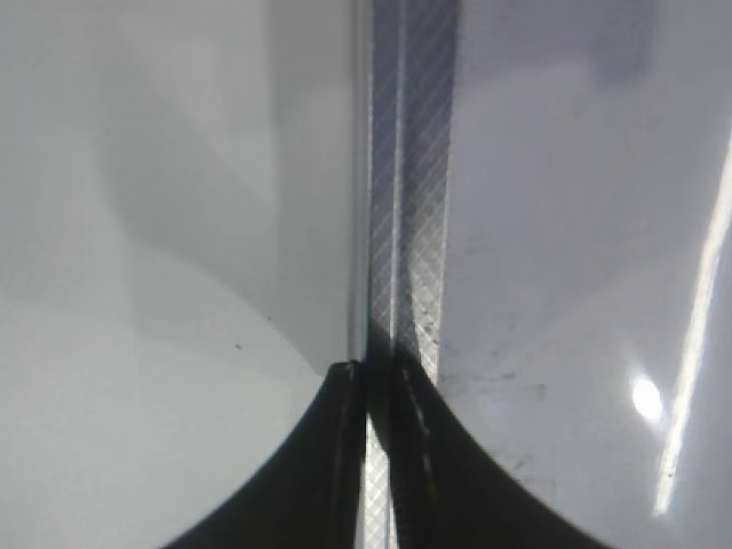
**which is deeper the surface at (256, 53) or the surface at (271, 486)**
The surface at (256, 53)

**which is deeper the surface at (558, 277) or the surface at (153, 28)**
The surface at (558, 277)

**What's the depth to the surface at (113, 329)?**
Approximately 11.9 centimetres

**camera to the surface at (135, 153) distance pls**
Approximately 10.7 centimetres

